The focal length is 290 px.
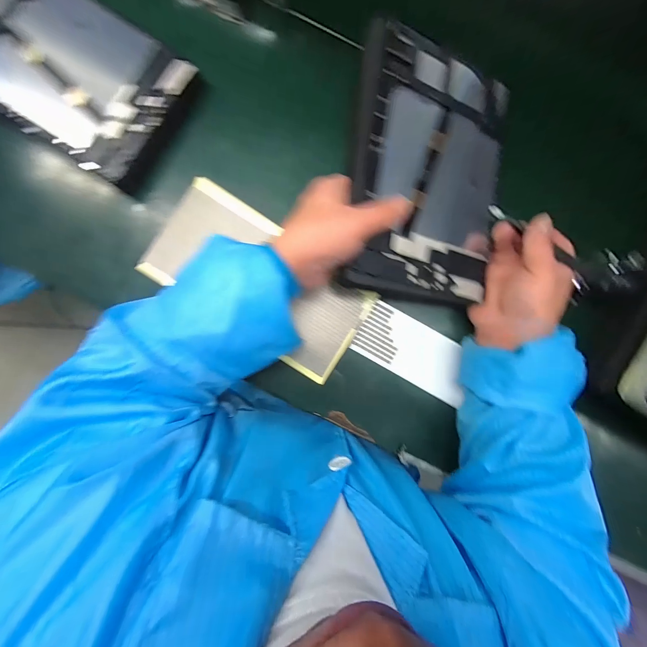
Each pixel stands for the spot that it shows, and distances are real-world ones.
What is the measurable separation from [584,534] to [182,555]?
287mm

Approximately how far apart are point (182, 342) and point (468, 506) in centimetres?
28.5

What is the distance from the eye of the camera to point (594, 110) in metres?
0.423

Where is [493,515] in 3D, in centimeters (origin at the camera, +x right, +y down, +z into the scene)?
(14.3, 16.2, 24.8)

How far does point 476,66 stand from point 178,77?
53.9 centimetres

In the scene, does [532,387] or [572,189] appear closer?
[532,387]

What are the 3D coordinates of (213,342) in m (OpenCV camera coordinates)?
(-0.080, 0.014, 0.215)

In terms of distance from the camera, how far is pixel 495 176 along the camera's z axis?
1.000 ft

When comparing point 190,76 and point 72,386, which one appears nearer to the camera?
point 72,386

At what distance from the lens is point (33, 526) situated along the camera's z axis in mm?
141

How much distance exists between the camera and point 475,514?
25.6 cm

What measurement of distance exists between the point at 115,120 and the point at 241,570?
400 mm

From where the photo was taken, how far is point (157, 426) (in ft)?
0.654

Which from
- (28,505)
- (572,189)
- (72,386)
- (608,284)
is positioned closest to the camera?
(28,505)

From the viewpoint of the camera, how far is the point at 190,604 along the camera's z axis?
5.36 inches

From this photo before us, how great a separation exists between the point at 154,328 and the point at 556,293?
0.336 meters

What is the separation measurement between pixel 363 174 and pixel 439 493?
31.2 cm

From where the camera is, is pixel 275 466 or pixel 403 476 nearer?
pixel 275 466

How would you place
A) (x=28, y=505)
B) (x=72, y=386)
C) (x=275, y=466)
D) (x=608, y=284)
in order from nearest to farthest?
(x=28, y=505), (x=72, y=386), (x=275, y=466), (x=608, y=284)

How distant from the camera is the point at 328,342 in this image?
32.5 centimetres

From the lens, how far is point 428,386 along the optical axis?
0.322 m

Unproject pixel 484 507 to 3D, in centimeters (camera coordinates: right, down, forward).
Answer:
(14.2, 16.2, 25.8)

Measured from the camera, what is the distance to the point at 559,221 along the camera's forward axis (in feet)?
1.435
